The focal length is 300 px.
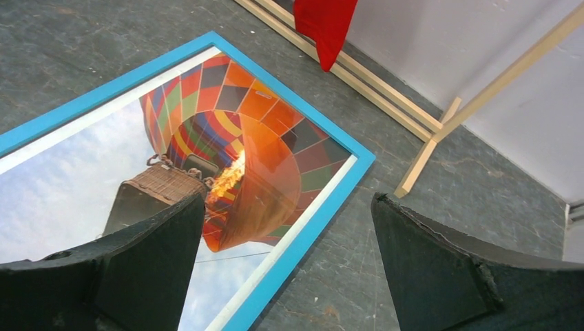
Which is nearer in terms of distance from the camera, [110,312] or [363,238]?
[110,312]

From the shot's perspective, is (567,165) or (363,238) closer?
(363,238)

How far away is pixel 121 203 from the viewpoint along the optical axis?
325 millimetres

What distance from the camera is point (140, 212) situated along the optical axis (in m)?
0.33

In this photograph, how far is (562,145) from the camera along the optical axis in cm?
50.7

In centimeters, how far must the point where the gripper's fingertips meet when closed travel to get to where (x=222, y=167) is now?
24.4

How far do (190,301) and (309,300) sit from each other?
0.13 metres

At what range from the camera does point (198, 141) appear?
0.39m

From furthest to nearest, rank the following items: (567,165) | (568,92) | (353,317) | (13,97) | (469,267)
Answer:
1. (567,165)
2. (568,92)
3. (13,97)
4. (353,317)
5. (469,267)

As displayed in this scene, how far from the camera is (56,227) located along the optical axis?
0.30m

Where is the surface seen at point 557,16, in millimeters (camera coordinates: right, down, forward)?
(379, -212, 421)

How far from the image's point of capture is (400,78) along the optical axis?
1.939 feet

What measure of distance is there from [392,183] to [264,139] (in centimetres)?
20.5

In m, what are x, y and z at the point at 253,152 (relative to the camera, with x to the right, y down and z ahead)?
(-0.050, -0.019, 0.400)

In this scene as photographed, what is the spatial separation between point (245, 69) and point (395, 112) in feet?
0.86

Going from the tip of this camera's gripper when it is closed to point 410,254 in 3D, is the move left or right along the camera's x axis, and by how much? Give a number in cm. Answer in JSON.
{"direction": "right", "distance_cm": 4.3}

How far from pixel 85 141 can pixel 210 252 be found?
200mm

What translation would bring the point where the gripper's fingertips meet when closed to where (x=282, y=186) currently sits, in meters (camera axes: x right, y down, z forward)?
(-0.009, 0.009, 0.236)

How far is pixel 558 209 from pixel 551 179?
6.0 cm

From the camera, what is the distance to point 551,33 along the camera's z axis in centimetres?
32.2

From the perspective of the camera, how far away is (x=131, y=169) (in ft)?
1.14

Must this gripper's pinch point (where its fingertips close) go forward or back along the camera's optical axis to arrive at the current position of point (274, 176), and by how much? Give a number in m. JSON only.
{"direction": "forward", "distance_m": 0.240}

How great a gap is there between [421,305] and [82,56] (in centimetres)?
51.3

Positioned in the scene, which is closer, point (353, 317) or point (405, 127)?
point (353, 317)

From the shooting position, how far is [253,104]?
1.448 ft

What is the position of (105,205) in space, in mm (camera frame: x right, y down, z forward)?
(-200, 42, 319)

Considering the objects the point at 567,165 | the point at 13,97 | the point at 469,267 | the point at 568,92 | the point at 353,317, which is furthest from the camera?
the point at 567,165
